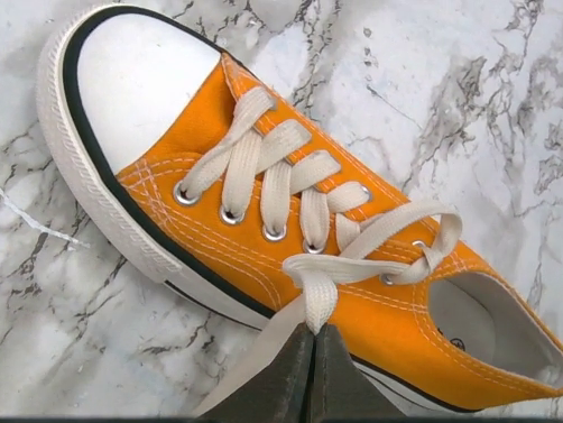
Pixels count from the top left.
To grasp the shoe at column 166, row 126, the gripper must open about 8.2 centimeters.
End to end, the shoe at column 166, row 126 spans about 23.1 centimeters.
